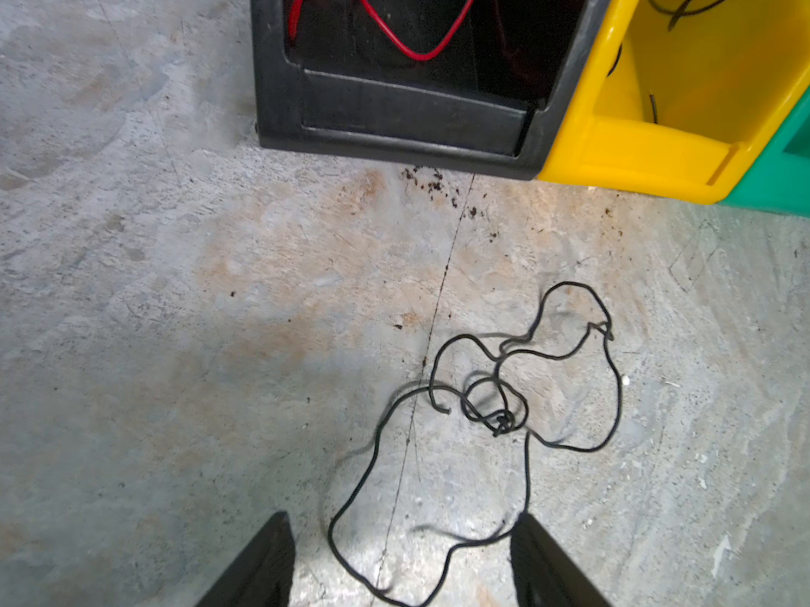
Input: Between the green plastic bin at column 794, row 182 and the image centre, which has the smaller pixel x-coordinate, the object or the centre?
Output: The centre.
Input: If the yellow bin at column 718, row 67 had to be moved to sit on the centre marker, should it go left or right?
Output: Left.
Input: Which side edge of the image, left or right, would the yellow bin at column 718, row 67 reach if pushed sideways along the longest route out?
Output: Left.
Input: Is the pixel column number of the green plastic bin at column 794, row 182 higher than that of the image's centre column?
Output: Yes.
